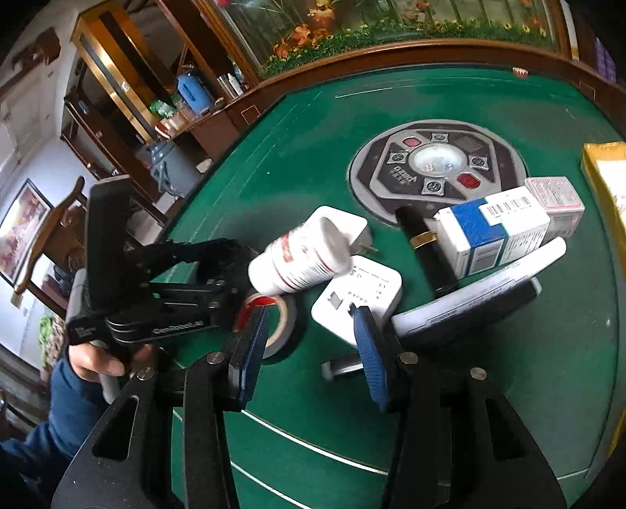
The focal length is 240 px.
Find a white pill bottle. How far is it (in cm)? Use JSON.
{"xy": [301, 258], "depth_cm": 14.1}
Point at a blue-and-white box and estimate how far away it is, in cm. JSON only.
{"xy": [493, 231], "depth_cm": 11.0}
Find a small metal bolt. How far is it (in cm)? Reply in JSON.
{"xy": [340, 368], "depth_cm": 12.6}
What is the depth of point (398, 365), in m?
0.073
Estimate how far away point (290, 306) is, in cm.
16.5
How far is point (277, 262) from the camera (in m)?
0.148
